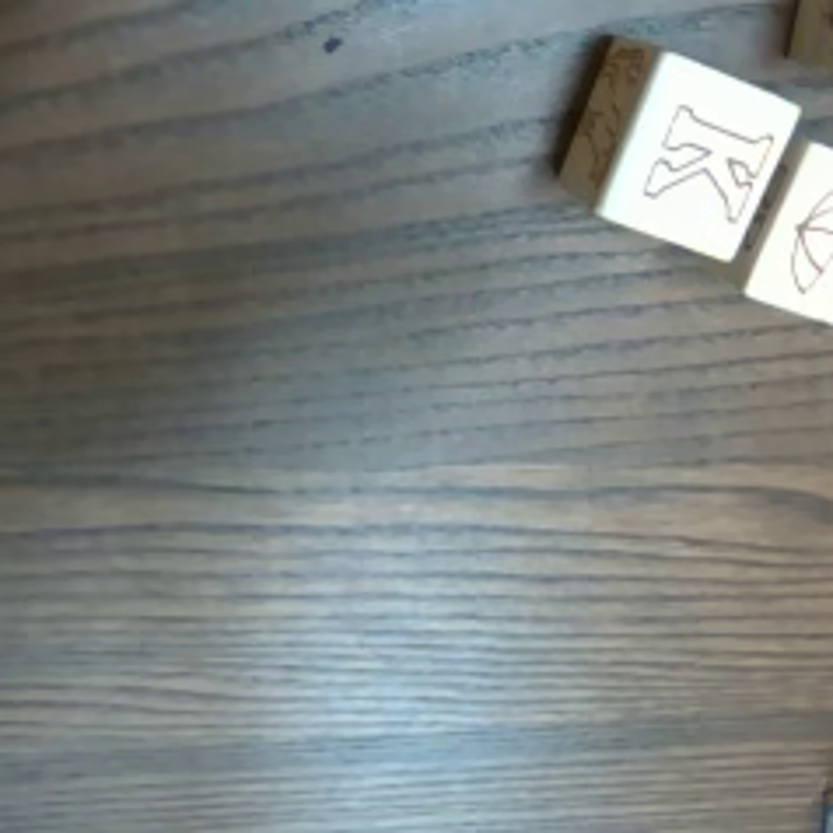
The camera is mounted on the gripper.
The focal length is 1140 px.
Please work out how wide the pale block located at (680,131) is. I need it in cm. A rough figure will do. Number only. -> 4
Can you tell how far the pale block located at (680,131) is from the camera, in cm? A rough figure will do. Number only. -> 20
